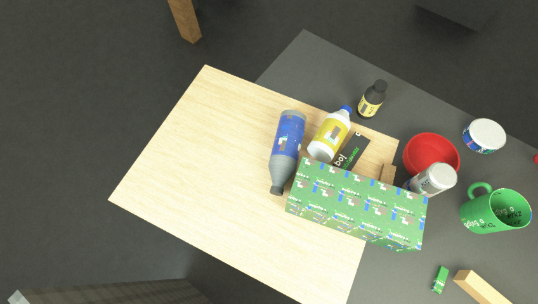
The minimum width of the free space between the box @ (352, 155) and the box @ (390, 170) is 0.05 metres.
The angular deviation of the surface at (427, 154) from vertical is 90°.
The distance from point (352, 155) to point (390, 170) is 0.09 metres.
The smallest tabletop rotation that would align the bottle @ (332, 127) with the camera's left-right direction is 58°.
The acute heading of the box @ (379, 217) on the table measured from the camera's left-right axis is 20°.
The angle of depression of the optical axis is 67°.
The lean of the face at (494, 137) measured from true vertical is 90°.
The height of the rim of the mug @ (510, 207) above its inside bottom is 0.09 metres.
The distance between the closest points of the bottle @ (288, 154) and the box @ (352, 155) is 0.08 metres.
